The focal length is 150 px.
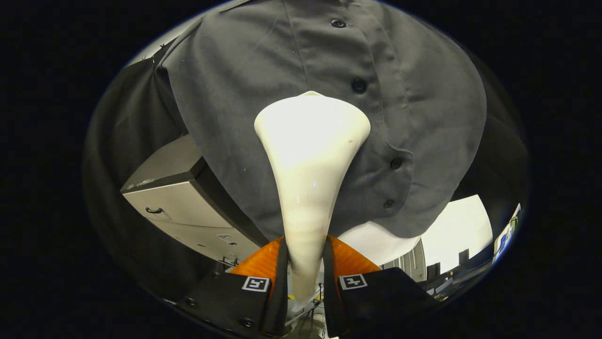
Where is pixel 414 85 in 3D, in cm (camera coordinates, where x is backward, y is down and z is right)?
(-10.2, -10.8, 11.5)

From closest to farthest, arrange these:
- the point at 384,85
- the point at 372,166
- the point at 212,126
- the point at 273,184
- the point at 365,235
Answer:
the point at 384,85 → the point at 212,126 → the point at 372,166 → the point at 273,184 → the point at 365,235

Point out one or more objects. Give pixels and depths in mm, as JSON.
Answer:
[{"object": "garment steamer", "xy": [311, 155], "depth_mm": 116}]

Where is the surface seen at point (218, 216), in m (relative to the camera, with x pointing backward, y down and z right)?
(-0.255, 0.091, -0.166)

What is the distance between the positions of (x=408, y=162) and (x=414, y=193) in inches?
2.48

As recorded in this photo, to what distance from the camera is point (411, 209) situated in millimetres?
198

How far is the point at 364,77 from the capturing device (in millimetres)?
108

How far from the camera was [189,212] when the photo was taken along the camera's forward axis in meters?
0.249

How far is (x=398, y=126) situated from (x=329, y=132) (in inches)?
3.25

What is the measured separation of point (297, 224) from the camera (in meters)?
0.118

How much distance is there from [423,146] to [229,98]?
0.228 meters

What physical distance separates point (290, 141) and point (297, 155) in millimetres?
14

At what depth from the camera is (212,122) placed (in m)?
0.134

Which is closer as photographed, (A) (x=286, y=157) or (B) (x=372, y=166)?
(A) (x=286, y=157)

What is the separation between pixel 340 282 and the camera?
0.061m

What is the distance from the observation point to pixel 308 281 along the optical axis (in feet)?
0.374

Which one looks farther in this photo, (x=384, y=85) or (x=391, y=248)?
(x=391, y=248)

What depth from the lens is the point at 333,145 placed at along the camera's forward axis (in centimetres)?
11.9
